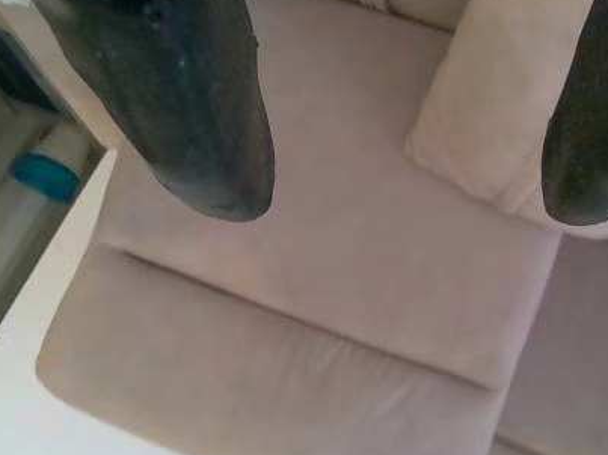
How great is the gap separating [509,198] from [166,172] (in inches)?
25.78

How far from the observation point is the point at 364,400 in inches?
28.10

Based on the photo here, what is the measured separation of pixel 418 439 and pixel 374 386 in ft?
0.264

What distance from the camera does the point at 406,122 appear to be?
72.6 centimetres

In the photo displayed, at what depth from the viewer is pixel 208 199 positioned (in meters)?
0.091

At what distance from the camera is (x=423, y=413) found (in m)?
0.701

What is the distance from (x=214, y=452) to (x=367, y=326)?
0.254m

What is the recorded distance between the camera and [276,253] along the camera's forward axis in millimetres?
758

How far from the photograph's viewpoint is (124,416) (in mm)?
808

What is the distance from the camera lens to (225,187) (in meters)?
0.087

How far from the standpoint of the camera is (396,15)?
76.7 centimetres

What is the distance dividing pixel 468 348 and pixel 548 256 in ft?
0.473

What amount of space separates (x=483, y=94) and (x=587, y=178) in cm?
57.6

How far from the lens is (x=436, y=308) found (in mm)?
708

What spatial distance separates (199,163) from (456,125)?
0.632m

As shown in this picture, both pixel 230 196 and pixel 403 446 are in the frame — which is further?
pixel 403 446

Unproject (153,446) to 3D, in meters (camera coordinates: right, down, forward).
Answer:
(-0.273, 0.398, 1.095)

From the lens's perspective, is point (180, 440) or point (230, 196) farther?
point (180, 440)

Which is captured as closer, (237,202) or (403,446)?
(237,202)

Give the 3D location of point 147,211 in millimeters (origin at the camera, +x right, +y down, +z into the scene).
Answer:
(-205, -20, 814)

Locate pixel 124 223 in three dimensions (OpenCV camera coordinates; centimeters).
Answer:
(-23.8, -0.4, 82.7)
